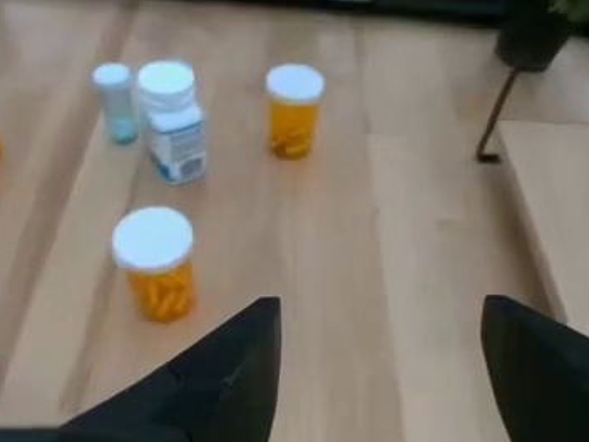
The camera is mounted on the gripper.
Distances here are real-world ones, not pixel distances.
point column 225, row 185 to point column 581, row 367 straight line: 38.0 cm
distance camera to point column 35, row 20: 56.6 cm
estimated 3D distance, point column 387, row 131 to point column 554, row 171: 15.2 cm
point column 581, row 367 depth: 7.0 cm
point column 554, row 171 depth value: 40.8 cm
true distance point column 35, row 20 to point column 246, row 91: 23.9 cm
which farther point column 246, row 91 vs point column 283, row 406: point column 246, row 91
